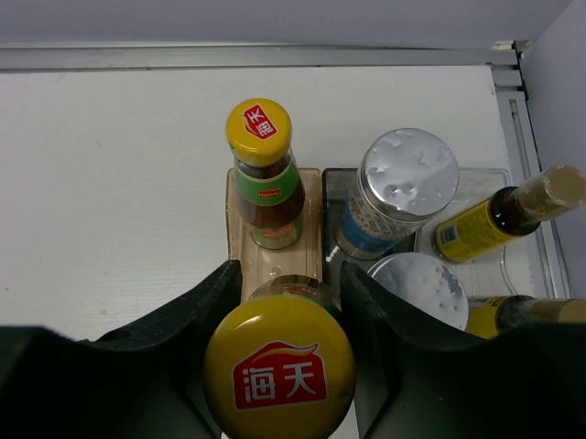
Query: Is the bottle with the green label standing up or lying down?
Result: Standing up
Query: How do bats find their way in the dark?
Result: Many bats make high-pitched sounds and listen for the echoes.
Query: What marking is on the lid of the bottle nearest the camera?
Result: It has a red logo with white Chinese characters on it.
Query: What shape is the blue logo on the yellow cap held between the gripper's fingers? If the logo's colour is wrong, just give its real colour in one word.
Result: Red
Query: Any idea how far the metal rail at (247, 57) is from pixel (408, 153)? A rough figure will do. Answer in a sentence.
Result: I'd say 28 cm.
